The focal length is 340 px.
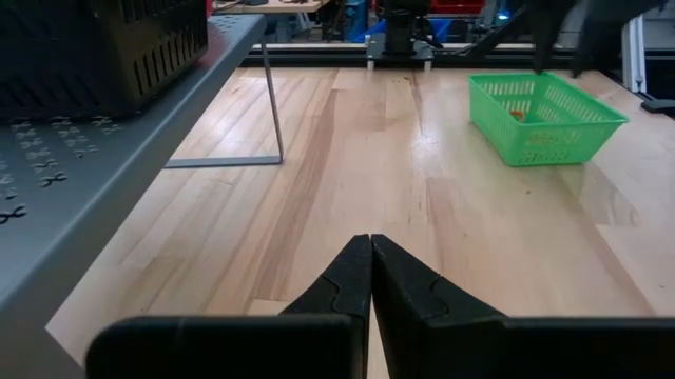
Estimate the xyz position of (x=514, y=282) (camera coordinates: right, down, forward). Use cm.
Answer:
(12.8, 6.7, 25.0)

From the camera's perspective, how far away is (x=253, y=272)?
0.884 feet

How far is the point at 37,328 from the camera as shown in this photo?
3.13 inches

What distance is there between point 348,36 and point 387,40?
6.109 feet

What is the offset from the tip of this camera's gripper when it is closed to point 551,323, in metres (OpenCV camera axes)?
(0.012, -0.005, -0.074)

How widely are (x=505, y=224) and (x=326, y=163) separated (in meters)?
0.196

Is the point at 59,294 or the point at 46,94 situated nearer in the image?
the point at 59,294

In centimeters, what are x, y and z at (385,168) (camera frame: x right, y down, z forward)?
(5.0, -2.6, 38.0)

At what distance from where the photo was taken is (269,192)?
35.4 cm

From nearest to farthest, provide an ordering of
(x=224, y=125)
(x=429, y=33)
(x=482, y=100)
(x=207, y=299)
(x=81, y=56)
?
(x=81, y=56) < (x=207, y=299) < (x=482, y=100) < (x=224, y=125) < (x=429, y=33)

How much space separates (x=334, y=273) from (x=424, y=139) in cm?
37.8

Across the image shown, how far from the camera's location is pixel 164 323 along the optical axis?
3.5cm

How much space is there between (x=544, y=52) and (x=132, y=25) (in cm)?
33.6

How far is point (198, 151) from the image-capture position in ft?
1.398

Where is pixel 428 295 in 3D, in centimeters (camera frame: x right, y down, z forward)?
(1.7, 2.0, 6.6)

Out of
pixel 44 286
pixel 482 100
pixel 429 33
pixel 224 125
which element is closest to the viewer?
pixel 44 286

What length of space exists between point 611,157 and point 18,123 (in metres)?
0.506

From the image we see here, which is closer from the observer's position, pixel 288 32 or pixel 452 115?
pixel 452 115

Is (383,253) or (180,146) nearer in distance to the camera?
(383,253)

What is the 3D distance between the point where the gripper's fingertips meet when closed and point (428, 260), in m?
0.176

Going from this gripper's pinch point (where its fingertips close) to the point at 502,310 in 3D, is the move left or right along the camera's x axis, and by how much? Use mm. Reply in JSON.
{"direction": "right", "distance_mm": 101}

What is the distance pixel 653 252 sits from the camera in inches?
10.55

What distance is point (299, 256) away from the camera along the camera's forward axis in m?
0.281

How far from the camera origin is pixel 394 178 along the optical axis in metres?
0.364

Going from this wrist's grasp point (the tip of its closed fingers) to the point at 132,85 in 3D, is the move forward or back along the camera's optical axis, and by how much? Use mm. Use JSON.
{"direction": "forward", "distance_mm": 39}

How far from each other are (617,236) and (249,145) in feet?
1.283

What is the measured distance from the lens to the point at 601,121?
32.6cm
